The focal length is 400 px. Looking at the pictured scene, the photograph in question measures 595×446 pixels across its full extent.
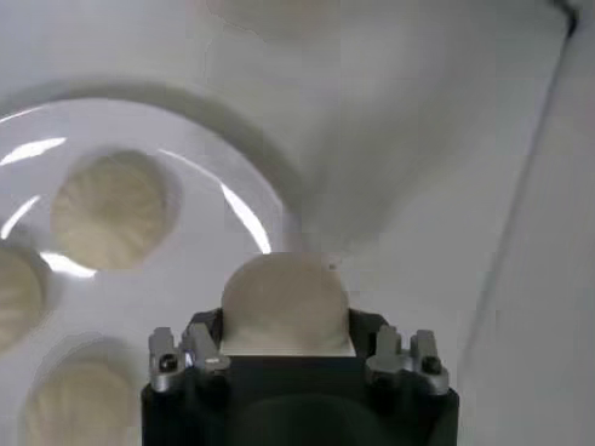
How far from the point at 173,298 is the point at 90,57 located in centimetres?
21.5

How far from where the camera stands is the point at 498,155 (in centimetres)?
41.5

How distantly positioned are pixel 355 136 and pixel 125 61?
212mm

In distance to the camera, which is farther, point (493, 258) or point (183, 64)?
point (493, 258)

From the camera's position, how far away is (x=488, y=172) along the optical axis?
41.4cm

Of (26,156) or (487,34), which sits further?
(487,34)

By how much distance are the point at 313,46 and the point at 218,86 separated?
3.68 inches

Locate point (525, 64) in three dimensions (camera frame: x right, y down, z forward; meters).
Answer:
(0.227, -0.158, 0.413)

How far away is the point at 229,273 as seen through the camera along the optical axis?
0.350m

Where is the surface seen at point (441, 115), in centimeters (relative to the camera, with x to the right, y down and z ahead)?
(13.9, -10.4, 39.6)

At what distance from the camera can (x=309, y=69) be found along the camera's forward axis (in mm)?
360

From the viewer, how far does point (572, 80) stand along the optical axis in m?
0.394

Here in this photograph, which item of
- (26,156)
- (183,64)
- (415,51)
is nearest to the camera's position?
(26,156)

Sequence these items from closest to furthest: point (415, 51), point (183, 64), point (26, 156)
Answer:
point (26, 156) < point (183, 64) < point (415, 51)

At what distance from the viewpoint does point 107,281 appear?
1.082 feet

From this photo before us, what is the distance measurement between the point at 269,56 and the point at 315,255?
7.25 inches

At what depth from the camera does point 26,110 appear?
0.284m

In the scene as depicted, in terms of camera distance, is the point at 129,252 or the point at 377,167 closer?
the point at 129,252

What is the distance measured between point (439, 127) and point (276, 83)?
6.48 inches

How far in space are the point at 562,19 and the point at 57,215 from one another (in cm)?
51.6

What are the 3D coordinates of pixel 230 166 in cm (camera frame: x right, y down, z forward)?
(-5.6, -4.7, 32.8)

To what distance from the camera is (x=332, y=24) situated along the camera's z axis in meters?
0.362

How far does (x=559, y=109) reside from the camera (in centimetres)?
39.7
